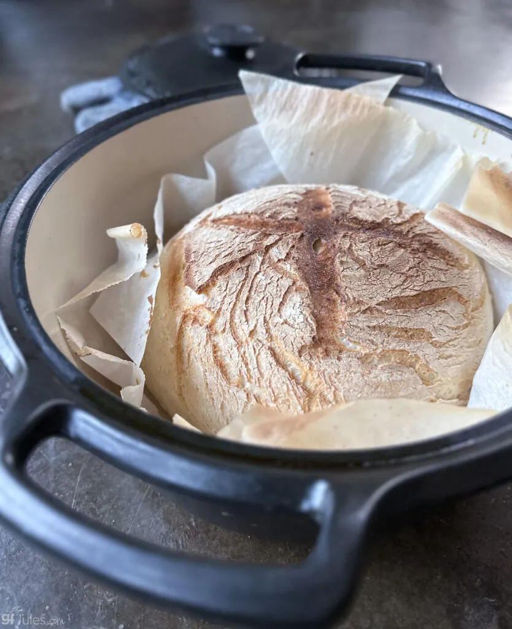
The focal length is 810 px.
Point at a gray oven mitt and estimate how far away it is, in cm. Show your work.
Position in the image: (97, 101)
Opposite edges: (60, 107), (145, 96)
Size in pixels = sqrt((145 - 60)^2 + (107 - 96)^2) = 86 px
Physical size: about 9.2 cm
Distance = focal length * physical size / size in pixels = 810 * 9.2 / 86 = 86.7 cm
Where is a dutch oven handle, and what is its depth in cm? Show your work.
Position in the image: (376, 67)
Opposite edges: (296, 59), (442, 79)
Size in pixels = sqrt((442 - 296)^2 + (79 - 59)^2) = 147 px
Physical size: about 11.7 cm
Distance = focal length * physical size / size in pixels = 810 * 11.7 / 147 = 64.5 cm
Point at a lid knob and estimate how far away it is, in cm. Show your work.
Position in the image: (232, 40)
Opposite edges: (204, 36), (261, 43)
Size in pixels = sqrt((261 - 204)^2 + (43 - 36)^2) = 57 px
Physical size: about 5.8 cm
Distance = focal length * physical size / size in pixels = 810 * 5.8 / 57 = 82.4 cm
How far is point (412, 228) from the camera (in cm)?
58.7
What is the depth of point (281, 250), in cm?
57.1
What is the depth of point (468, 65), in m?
1.045
